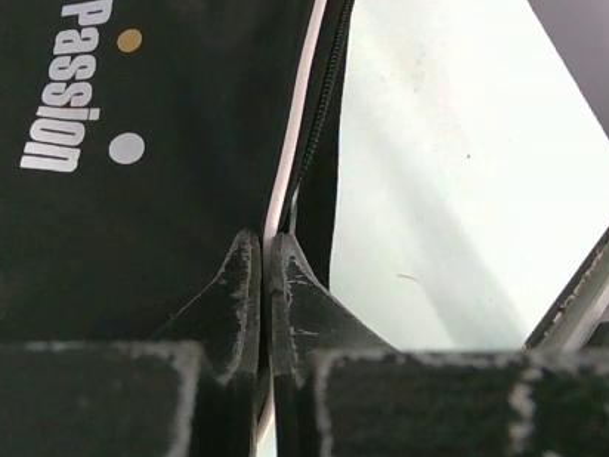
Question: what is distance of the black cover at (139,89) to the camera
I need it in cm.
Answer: 18.0

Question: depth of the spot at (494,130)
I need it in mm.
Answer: 393

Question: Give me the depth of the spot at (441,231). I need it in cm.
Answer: 33.0

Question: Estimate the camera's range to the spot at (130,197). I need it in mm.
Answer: 170

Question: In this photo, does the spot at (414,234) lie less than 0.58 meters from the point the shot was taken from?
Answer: yes

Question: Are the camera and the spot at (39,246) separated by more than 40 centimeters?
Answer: no

